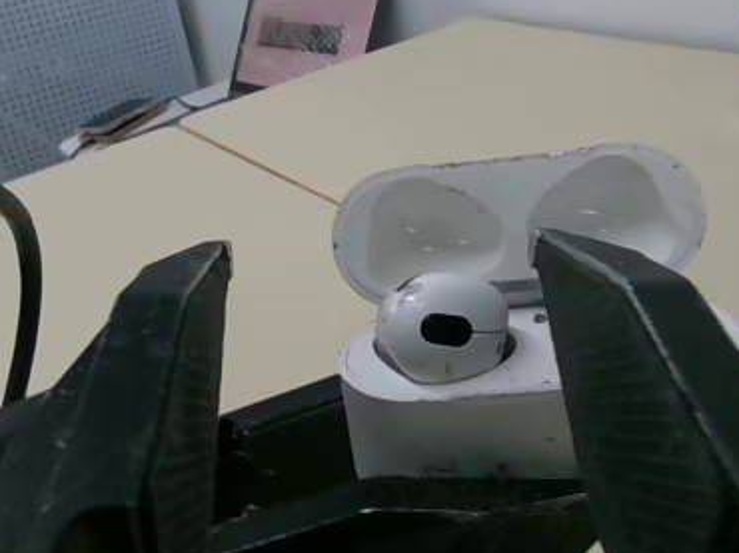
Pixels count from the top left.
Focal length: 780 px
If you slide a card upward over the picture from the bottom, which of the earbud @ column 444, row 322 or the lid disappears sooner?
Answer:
The earbud.
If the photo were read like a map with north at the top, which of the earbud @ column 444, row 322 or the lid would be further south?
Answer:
The earbud.
